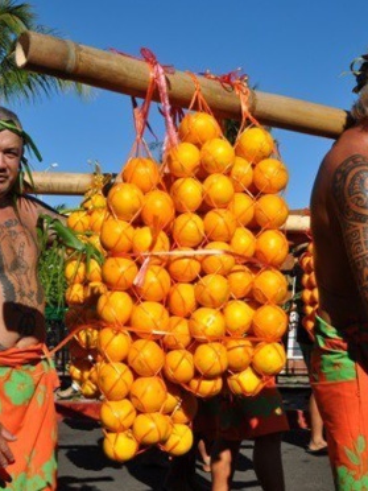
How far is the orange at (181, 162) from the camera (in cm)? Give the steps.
Opposite edges: (183, 142), (183, 177)
Actual size: about 13.2 cm
Apparent size = 177 - 142 = 35 px
Focal length: about 790 px
Distance = focal length * actual size / apparent size = 790 * 13.2 / 35 = 297.9 cm
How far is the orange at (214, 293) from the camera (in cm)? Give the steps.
Opposite edges: (194, 291), (229, 291)
Actual size: about 12.6 cm
Apparent size = 229 - 194 = 35 px
Distance = focal length * actual size / apparent size = 790 * 12.6 / 35 = 284.4 cm
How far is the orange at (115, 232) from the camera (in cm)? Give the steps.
Opposite edges: (116, 218), (116, 254)
Actual size: about 13.3 cm
Apparent size = 254 - 218 = 36 px
Distance = focal length * actual size / apparent size = 790 * 13.3 / 36 = 291.9 cm
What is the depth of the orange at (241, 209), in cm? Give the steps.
Opposite edges: (241, 192), (241, 225)
Actual size: about 12.4 cm
Apparent size = 225 - 192 = 33 px
Distance = focal length * actual size / apparent size = 790 * 12.4 / 33 = 296.8 cm
